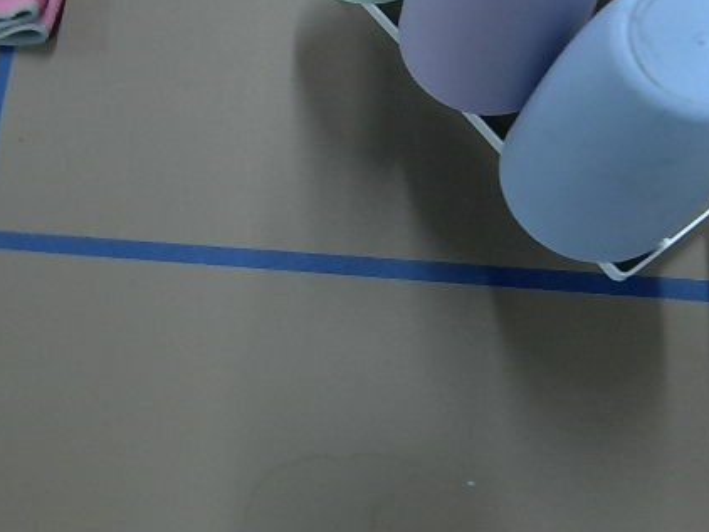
<question>Let me check the distance from point (x=387, y=329) to point (x=118, y=450). Give it in m. Tell me briefly.</question>
<answer>It comes to 0.146m.</answer>
<question>Please tell me the depth of point (x=47, y=160) as seen from the camera. Give it in m. Tell me briefly.</question>
<answer>0.421m.</answer>
<question>Can you tell how far point (x=580, y=116) is from the camera? Give it in m. Tell me briefly.</question>
<answer>Around 0.249m.</answer>
<question>does point (x=407, y=524) sit further than 0.1m away from the lens
Return a boolean.</question>
<answer>True</answer>
<question>I'd like the distance from the camera to point (x=118, y=450). Give it in m. Tell me briefly.</question>
<answer>0.387m from the camera.</answer>
<question>I'd like the distance from the camera to point (x=684, y=358). Give it in m. Tell me briefly.</question>
<answer>Maybe 0.364m.</answer>
<question>Estimate the distance that separates point (x=113, y=343) and point (x=684, y=358). Give it in m. Tell me briefly.</question>
<answer>It's about 0.279m.</answer>
<question>What's the distance to point (x=387, y=329) from the camera position? Give it in m. Tell me briefly.</question>
<answer>I'd estimate 0.382m.</answer>
